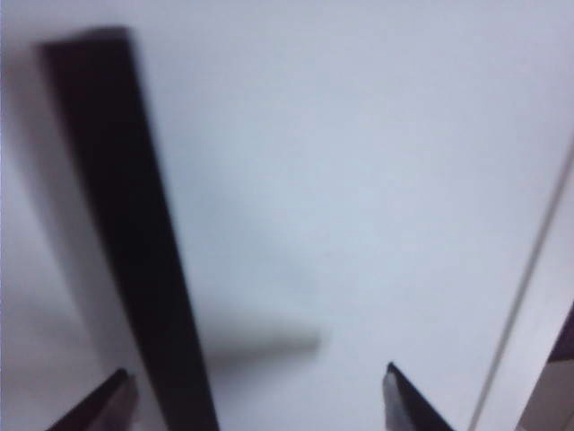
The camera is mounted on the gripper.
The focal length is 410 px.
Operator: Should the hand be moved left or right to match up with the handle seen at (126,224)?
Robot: Left.
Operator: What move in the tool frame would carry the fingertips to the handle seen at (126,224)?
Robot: Left: 1.1 inches, up: 1.3 inches and forward: 0.5 inches.
